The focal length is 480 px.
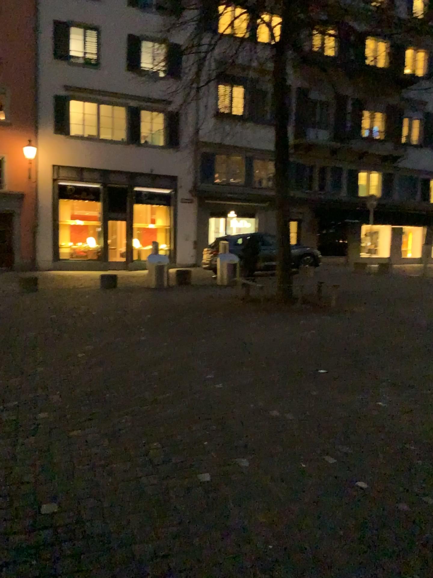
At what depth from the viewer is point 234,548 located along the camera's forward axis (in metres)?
2.01

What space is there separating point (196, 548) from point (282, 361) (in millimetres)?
3081

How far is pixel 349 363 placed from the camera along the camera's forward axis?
4.93 metres

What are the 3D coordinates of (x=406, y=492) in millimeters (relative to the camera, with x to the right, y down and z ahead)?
(983, 1081, 2467)

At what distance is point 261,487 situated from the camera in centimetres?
249

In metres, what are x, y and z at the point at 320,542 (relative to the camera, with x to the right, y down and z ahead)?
(0.45, 1.11, 2.05)

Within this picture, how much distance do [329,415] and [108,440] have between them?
1594 mm

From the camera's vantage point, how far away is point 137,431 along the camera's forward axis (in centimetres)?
314

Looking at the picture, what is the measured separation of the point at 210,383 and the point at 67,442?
1525 mm

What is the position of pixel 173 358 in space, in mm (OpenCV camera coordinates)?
(-435, 790, 4949)

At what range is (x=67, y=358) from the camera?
4.77 meters

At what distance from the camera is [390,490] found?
249 cm

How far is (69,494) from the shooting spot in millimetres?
2375

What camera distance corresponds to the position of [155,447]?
2.90 meters

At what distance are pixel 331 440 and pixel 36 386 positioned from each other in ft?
7.98

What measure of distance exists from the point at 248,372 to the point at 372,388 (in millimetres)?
1132

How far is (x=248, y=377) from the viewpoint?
443cm
